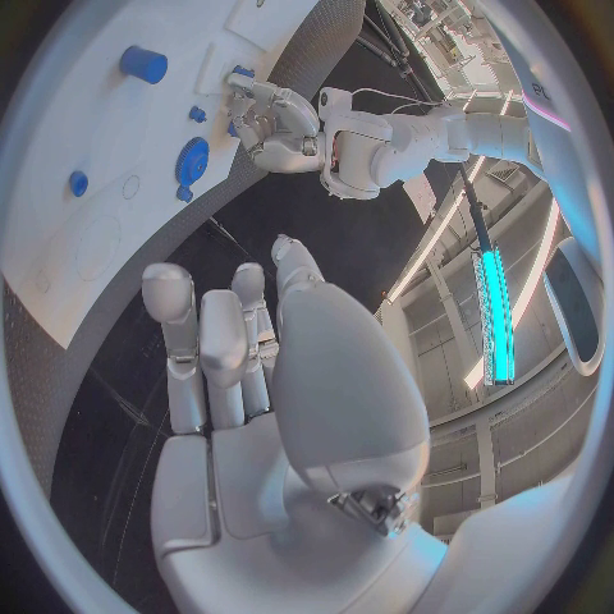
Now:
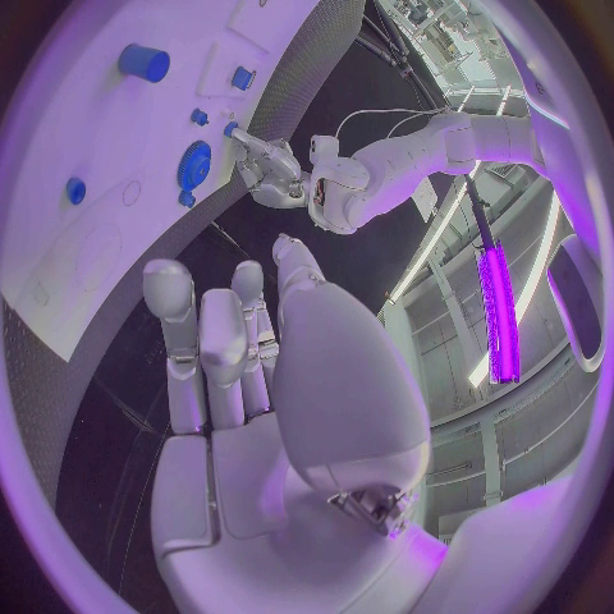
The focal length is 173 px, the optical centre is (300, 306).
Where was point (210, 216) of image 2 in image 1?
[208, 211]
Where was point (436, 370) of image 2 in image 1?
[433, 371]
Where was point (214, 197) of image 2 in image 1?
[212, 193]
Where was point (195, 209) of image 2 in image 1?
[192, 204]
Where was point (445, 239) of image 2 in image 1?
[444, 241]
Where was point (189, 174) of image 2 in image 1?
[187, 170]
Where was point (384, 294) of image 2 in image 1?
[381, 294]
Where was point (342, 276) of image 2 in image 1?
[340, 276]
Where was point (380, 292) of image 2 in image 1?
[378, 292]
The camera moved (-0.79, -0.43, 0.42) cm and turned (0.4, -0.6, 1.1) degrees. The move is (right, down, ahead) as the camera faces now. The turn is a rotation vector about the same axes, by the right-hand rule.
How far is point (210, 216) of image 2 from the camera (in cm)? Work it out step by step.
Same point in image 1: (208, 211)
Lens distortion: too large to triangulate
Depth ~ 37.8 cm
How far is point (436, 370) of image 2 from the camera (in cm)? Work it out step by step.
Same point in image 1: (433, 371)
Lens distortion: too large to triangulate
Depth ~ 237.8 cm
